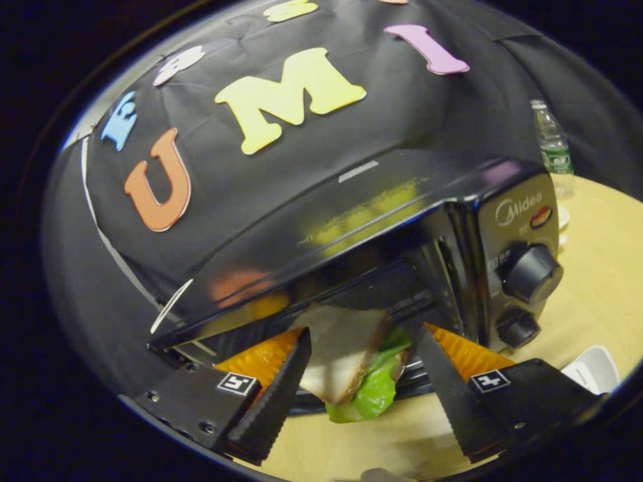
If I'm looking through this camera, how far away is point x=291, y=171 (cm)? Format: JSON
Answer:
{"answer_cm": 48.8}
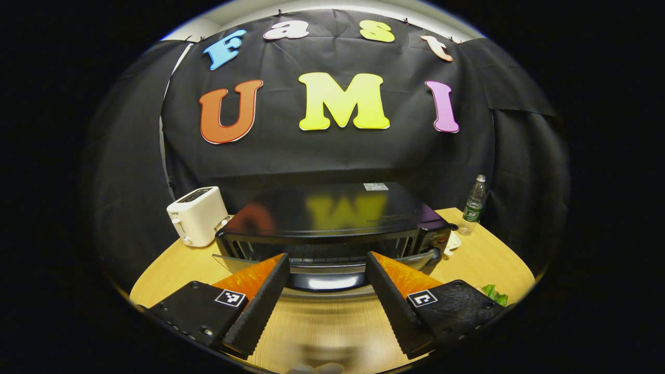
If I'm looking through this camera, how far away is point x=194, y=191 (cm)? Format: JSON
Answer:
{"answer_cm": 42.0}
